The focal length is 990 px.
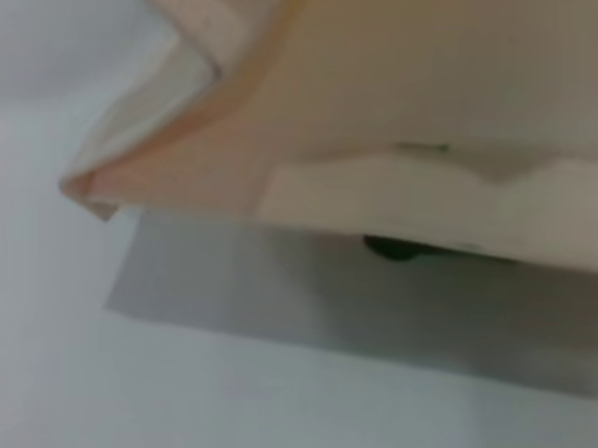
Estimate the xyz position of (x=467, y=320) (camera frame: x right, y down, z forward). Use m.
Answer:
(0.042, 0.024, 0.251)

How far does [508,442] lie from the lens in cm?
23.6

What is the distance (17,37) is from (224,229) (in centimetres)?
10.2

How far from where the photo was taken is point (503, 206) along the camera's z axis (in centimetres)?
23.6

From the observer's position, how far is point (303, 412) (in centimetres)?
24.7

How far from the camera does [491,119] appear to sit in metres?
0.251

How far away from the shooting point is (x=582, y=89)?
0.252 meters

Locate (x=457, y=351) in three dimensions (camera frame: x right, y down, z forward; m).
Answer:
(0.039, 0.032, 0.248)

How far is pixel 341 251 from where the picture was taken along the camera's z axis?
0.266 m

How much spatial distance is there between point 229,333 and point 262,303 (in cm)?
1.1

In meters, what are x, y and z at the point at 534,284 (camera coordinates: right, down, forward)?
(0.060, 0.015, 0.253)

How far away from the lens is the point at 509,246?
229 millimetres

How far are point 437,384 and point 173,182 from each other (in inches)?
3.23

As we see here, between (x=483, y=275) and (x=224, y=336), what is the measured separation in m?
0.068

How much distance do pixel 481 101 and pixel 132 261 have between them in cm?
10.3

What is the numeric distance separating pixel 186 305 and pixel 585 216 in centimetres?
10.5

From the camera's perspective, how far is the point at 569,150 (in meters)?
0.245

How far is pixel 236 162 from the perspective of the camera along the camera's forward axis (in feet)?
0.826
